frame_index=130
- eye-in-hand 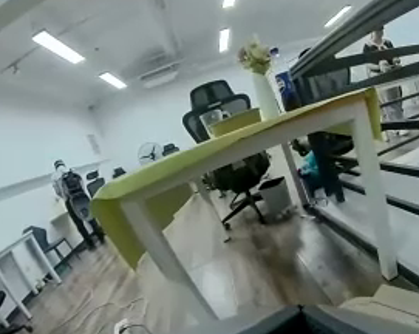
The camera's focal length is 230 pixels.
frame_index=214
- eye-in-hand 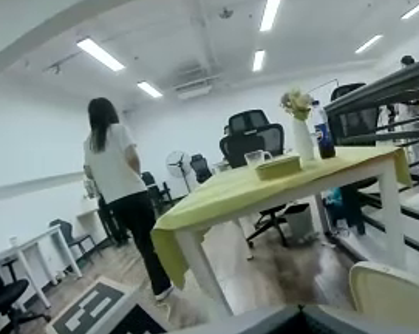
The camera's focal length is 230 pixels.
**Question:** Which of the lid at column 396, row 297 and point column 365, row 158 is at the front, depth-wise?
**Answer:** The lid at column 396, row 297 sits closer.

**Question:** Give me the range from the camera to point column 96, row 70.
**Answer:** Looks like 16.3 ft.

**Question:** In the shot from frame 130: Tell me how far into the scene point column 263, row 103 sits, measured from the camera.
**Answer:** 3.0 ft.

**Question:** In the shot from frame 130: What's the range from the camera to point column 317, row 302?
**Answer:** 2.6 ft, roughly.

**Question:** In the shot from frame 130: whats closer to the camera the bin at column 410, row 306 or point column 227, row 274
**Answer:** The bin at column 410, row 306 is nearer the lens.

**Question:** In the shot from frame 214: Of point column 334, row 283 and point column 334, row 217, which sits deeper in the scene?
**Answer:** point column 334, row 217

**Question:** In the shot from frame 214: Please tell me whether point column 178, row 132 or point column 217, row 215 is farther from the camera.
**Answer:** Looks like point column 178, row 132.

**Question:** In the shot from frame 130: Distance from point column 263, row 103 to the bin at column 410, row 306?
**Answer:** Roughly 2.7 ft in a straight line.

